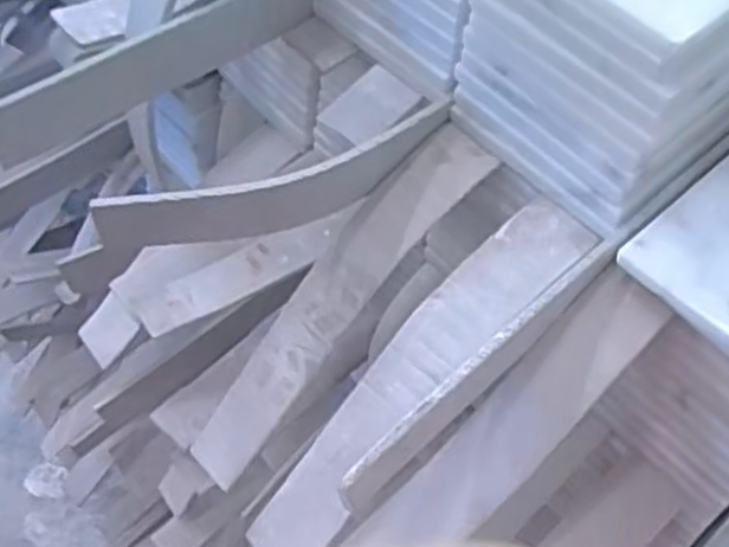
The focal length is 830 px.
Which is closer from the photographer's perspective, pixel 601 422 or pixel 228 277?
pixel 601 422

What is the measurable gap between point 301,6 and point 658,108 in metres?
0.218

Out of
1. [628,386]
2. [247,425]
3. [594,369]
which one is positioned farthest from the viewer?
[247,425]

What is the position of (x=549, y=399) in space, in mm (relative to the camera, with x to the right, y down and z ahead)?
(80, 54, 355)

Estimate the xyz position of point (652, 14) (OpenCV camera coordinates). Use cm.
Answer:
(10.4, -9.3, 29.6)

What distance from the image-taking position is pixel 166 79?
429mm

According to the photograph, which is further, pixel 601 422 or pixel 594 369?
pixel 601 422

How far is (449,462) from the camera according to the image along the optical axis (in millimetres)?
367

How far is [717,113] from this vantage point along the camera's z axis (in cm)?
35.9

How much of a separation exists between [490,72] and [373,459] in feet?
0.589

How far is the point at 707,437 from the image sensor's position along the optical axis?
1.238 feet

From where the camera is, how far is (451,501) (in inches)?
14.38

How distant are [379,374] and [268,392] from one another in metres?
0.086

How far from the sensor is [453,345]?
1.198 feet

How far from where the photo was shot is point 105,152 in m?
0.741

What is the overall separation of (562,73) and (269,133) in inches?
11.15

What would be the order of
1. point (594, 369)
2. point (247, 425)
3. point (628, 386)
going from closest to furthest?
point (594, 369)
point (628, 386)
point (247, 425)

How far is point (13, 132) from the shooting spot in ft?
1.238

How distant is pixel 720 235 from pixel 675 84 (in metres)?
0.072

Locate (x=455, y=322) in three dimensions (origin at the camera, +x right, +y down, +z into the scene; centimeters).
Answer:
(4.0, 2.2, 36.8)

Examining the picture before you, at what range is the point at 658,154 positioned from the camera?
33.9 centimetres

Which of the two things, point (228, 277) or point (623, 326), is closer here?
point (623, 326)

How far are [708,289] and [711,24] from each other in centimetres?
10.2
